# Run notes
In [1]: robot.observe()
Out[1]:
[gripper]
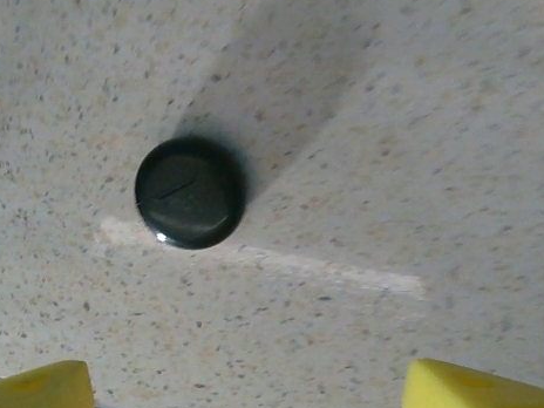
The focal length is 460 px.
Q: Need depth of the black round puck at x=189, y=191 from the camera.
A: Approx. 187 millimeters.
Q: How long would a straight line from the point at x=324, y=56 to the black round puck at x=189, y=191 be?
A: Approx. 76 millimeters.
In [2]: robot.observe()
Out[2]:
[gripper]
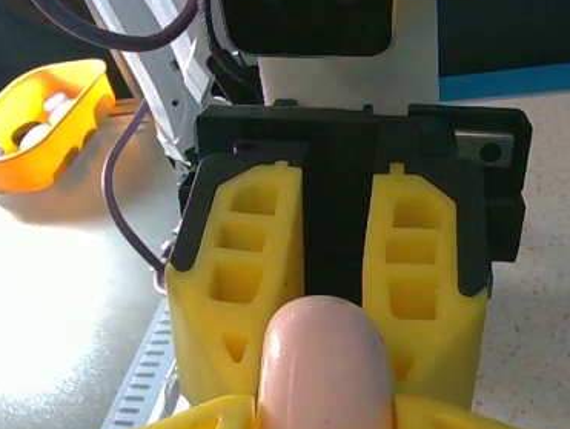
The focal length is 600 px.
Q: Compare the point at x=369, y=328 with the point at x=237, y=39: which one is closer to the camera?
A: The point at x=369, y=328.
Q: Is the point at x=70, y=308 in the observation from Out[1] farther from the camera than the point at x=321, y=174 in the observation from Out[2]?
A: Yes.
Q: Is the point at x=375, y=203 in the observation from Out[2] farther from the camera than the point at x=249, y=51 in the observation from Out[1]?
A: No.
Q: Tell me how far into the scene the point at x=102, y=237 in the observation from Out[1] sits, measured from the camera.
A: Approx. 222 millimeters.
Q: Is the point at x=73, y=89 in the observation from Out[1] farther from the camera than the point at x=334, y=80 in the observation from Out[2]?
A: Yes.
